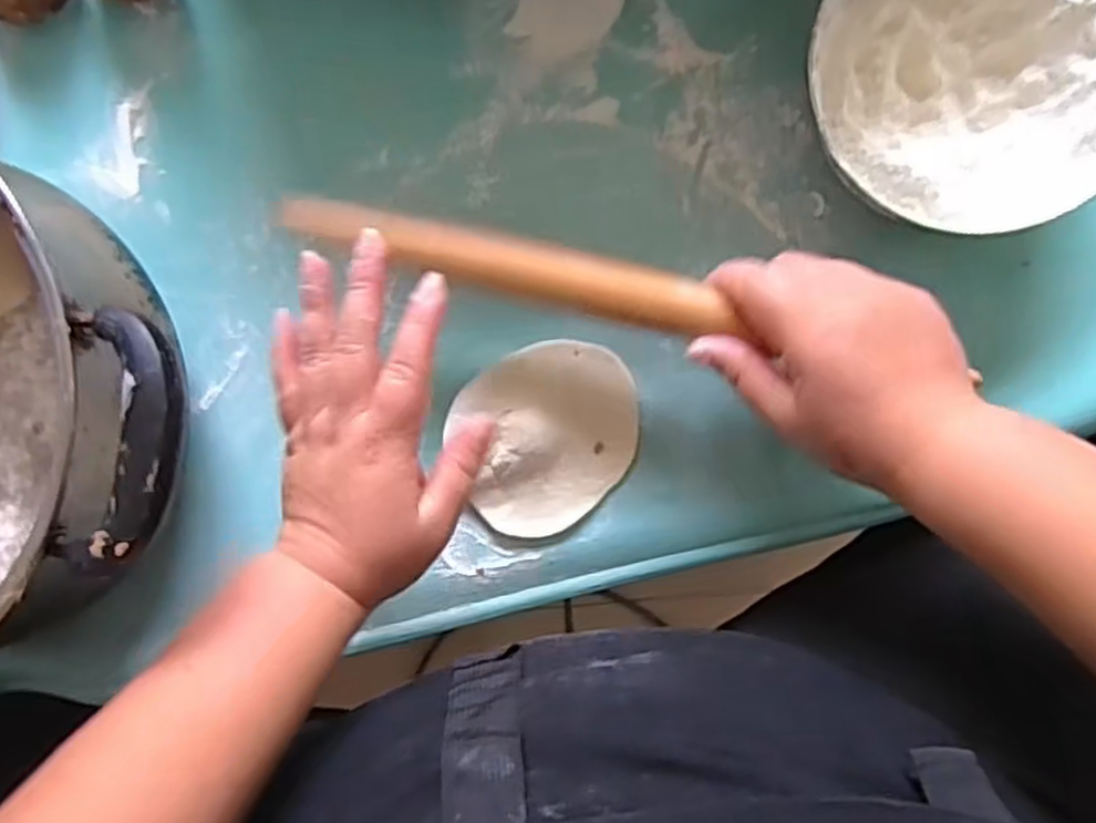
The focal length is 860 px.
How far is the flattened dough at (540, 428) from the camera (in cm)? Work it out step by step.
Endpoints: (541, 342), (541, 541)
Real size ≈ 10.2 cm
Size in the image = 541 - 342 = 199 px
Distance from the camera = focal length × real size / size in the image = 860 × 10.2 / 199 = 44.1 cm
